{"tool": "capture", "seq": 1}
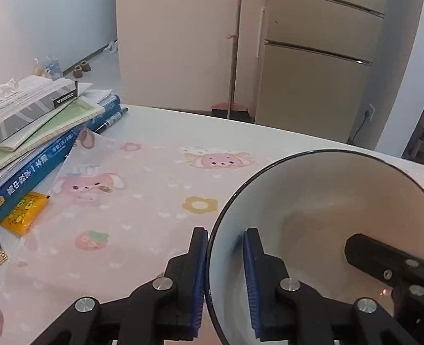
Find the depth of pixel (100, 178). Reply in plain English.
The distance between the camera and pixel (100, 178) comes out to 28.1 cm.
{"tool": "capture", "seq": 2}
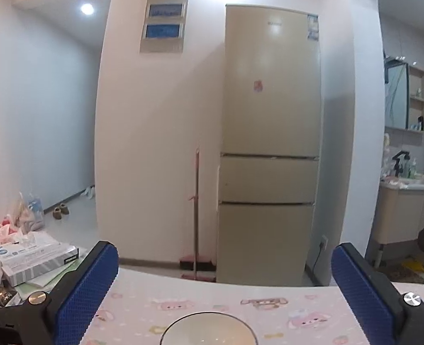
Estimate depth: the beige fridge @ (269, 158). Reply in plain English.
The z-distance from the camera to the beige fridge @ (269, 158) is 126.6 cm.
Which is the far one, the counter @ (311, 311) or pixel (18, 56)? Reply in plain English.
Given the counter @ (311, 311) and pixel (18, 56), the farther one from the lens is pixel (18, 56).
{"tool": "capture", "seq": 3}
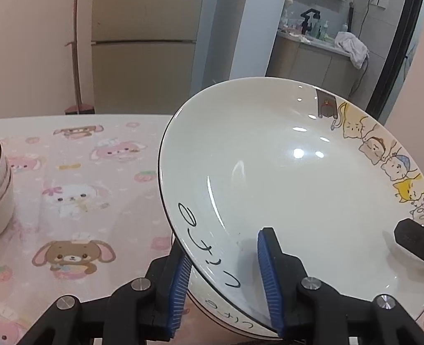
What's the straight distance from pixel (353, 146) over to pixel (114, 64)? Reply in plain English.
distance from pixel (353, 146) to pixel (114, 64) is roughly 119.0 cm
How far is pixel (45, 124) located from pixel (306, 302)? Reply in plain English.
Pixel (45, 124) and pixel (306, 302) sit about 52.2 cm from each other.
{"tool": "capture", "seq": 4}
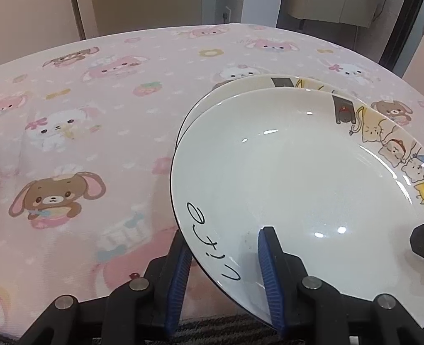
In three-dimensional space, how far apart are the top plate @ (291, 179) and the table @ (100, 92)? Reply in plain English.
distance from the top plate @ (291, 179) to the table @ (100, 92) is roughly 23.7 cm
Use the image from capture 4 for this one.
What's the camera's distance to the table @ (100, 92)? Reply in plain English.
Looking through the camera, the table @ (100, 92) is about 27.2 cm away.
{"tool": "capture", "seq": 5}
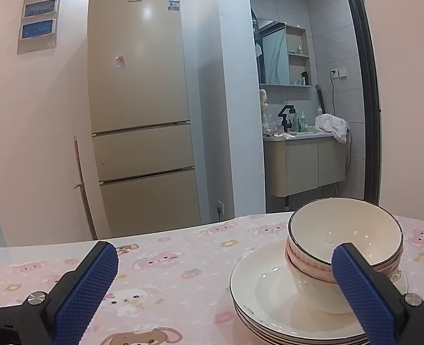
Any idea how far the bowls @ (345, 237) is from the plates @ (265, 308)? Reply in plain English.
The straight-line distance between the bowls @ (345, 237) and the plates @ (265, 308) is 11.5 cm.
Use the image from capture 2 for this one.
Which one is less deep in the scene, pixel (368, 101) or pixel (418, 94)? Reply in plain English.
Depth-wise, of pixel (368, 101) and pixel (418, 94), the nearer is pixel (368, 101).
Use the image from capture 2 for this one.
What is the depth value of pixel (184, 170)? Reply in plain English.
Judging by eye, pixel (184, 170) is 176.6 cm from the camera.
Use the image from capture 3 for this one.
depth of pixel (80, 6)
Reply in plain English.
The distance from the camera to pixel (80, 6) is 107.3 cm.
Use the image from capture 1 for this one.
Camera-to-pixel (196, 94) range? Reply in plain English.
The camera sees pixel (196, 94) at a depth of 165.5 cm.
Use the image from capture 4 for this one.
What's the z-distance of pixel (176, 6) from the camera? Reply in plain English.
The distance from the camera to pixel (176, 6) is 101.4 cm.
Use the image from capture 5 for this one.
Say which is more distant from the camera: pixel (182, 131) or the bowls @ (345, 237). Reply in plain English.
Looking at pixel (182, 131) and the bowls @ (345, 237), the one further back is pixel (182, 131).
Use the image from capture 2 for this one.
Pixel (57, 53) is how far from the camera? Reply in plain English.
The distance between the camera and pixel (57, 53) comes out to 260.9 cm.
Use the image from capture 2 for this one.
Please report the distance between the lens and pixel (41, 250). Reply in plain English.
Pixel (41, 250) is at a depth of 44.6 cm.
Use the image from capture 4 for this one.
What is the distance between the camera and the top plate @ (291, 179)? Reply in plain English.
The distance between the camera and the top plate @ (291, 179) comes out to 16.5 cm.
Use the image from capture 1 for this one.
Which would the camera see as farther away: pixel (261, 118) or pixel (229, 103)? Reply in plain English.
Of pixel (261, 118) and pixel (229, 103), the one sitting further away is pixel (229, 103).
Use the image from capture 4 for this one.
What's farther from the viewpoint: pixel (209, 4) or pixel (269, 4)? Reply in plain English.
When pixel (209, 4) and pixel (269, 4) are compared by camera distance, the farther is pixel (209, 4).
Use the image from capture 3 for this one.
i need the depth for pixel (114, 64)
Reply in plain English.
Pixel (114, 64) lies at roughly 109.4 cm from the camera.
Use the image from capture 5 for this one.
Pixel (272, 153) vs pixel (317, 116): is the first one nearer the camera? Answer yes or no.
Yes
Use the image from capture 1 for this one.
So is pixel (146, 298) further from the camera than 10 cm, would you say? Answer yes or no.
No
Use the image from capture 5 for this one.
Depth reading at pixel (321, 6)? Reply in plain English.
The z-distance from the camera to pixel (321, 6) is 195.2 cm.
